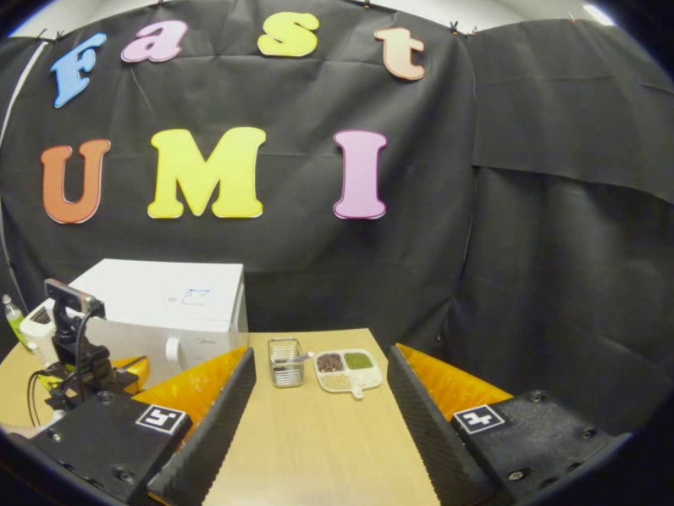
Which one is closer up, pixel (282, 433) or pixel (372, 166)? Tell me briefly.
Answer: Should be pixel (282, 433).
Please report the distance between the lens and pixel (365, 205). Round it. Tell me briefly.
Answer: Maybe 79 cm.
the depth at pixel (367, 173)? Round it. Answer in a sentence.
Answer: I'd estimate 75 cm.
